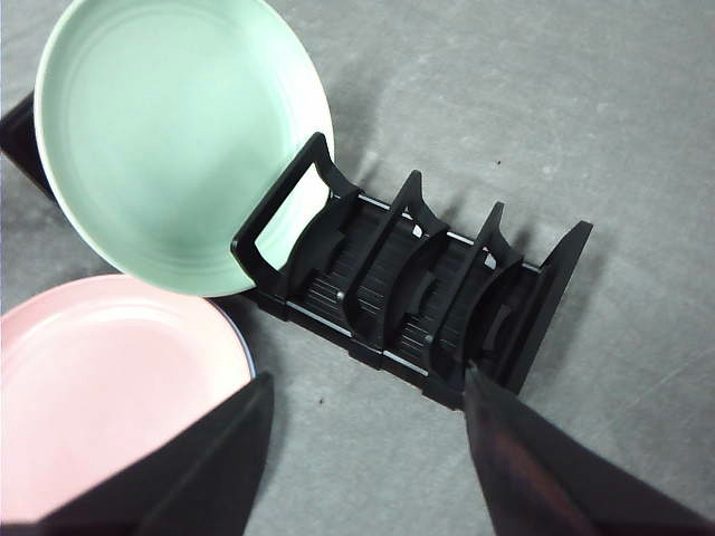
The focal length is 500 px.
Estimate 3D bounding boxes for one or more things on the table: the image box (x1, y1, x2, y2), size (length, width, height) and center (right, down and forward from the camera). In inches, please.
1. black plastic part: [337, 172, 447, 351], [4.1, 1.2, 3.0], [1.0, 0.0, 13.2] in
2. black plastic part: [231, 136, 359, 298], [4.1, 1.4, 3.0], [-1.4, -1.2, 14.1] in

